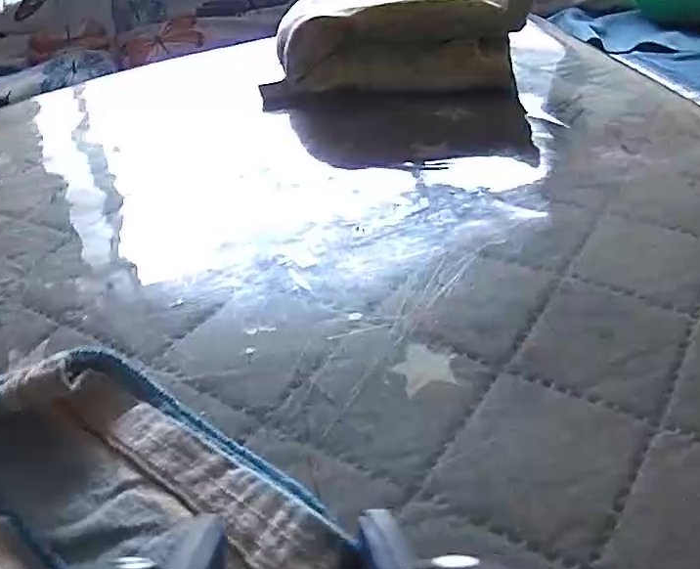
[INFO] closest between the spot at pixel x=27, y=109 and the spot at pixel x=369, y=257: the spot at pixel x=369, y=257
[INFO] closest between the spot at pixel x=402, y=162 and the spot at pixel x=340, y=226: the spot at pixel x=340, y=226
[INFO] closest between the spot at pixel x=67, y=545 and the spot at pixel x=23, y=294: the spot at pixel x=67, y=545
